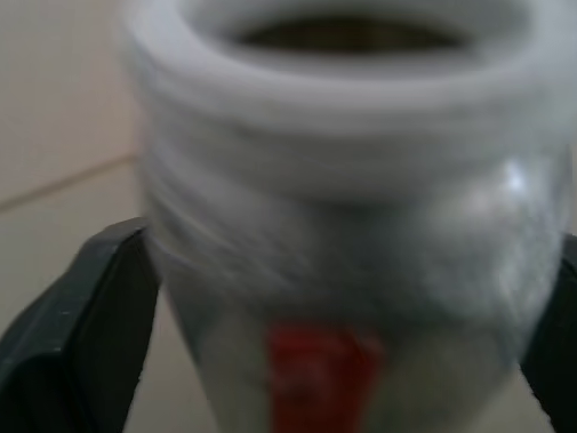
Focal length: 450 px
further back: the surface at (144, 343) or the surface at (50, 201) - the surface at (50, 201)
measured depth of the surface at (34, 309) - 6cm
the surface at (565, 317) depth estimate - 7cm
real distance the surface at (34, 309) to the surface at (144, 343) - 2cm
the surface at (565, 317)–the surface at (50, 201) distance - 18cm
